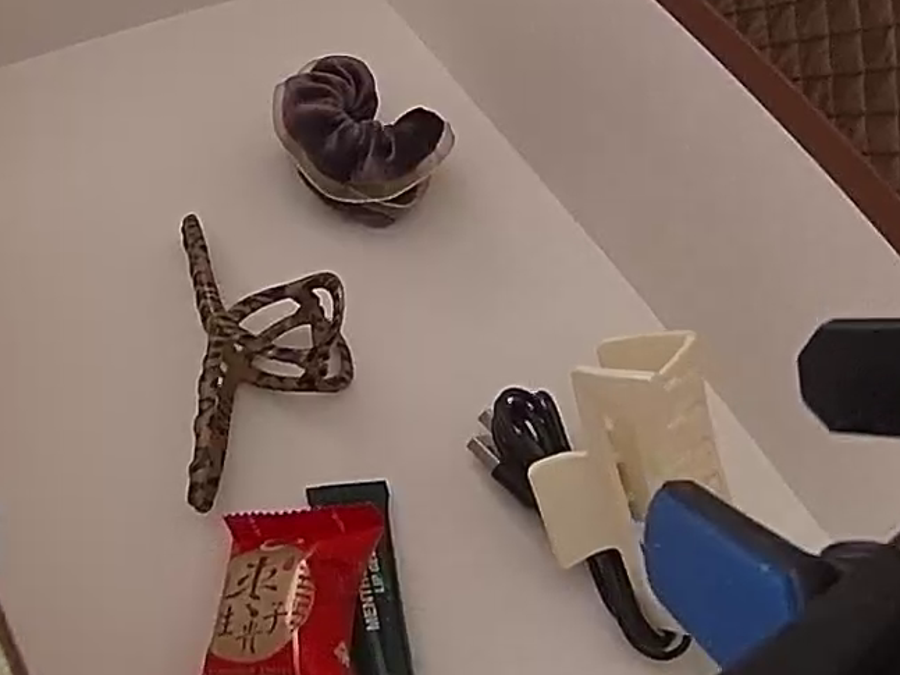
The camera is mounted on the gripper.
### What is the direct line distance between the red snack packet at (276, 629) and the small dark green tube at (379, 606)?
That's roughly 0.040 metres.

### The white-lined box vs the small dark green tube, which is nearer the lens?
I'd say the small dark green tube.

### In the real world, how wide is the purple velvet scrunchie?
My estimate is 0.065 metres.

